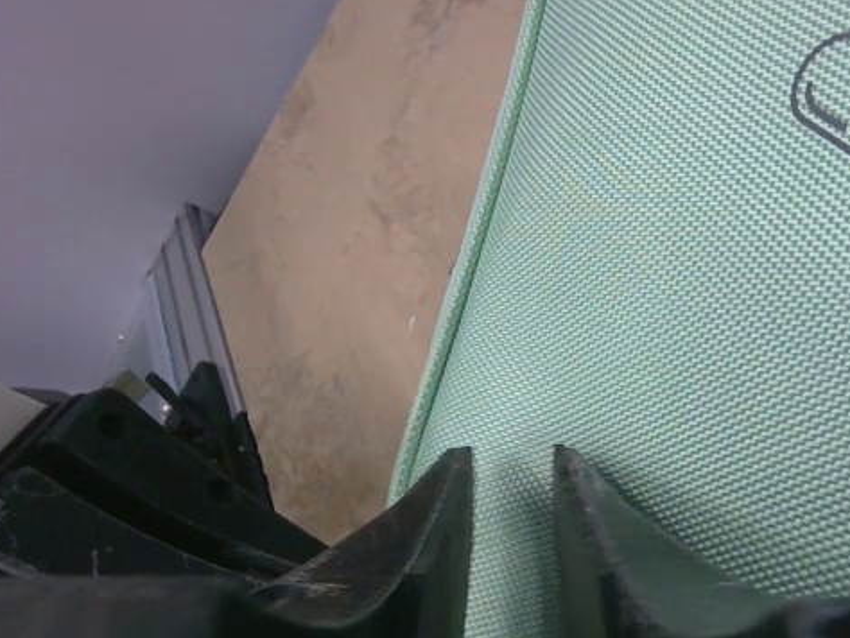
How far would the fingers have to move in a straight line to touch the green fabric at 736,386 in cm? 5.0 cm
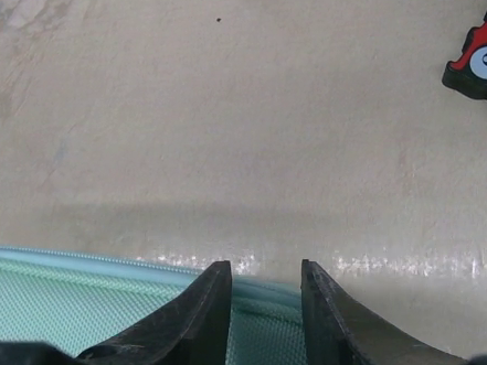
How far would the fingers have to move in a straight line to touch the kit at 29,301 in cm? 10.7 cm
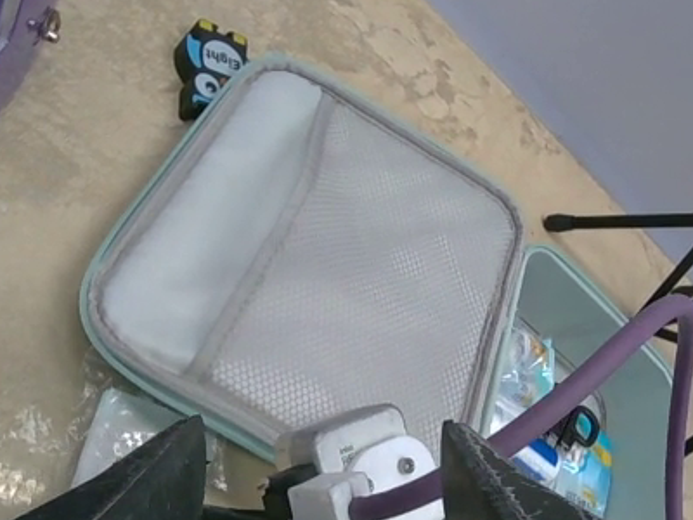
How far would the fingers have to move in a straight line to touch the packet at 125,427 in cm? 23.2 cm
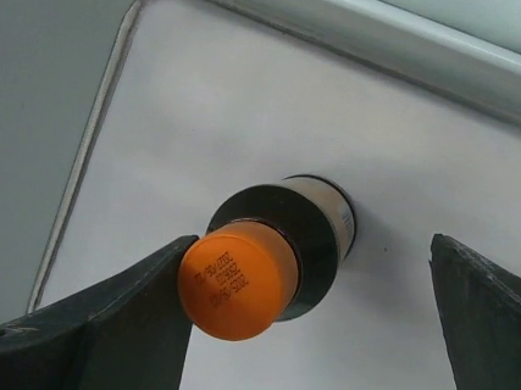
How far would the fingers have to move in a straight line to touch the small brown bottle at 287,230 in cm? 1.4 cm
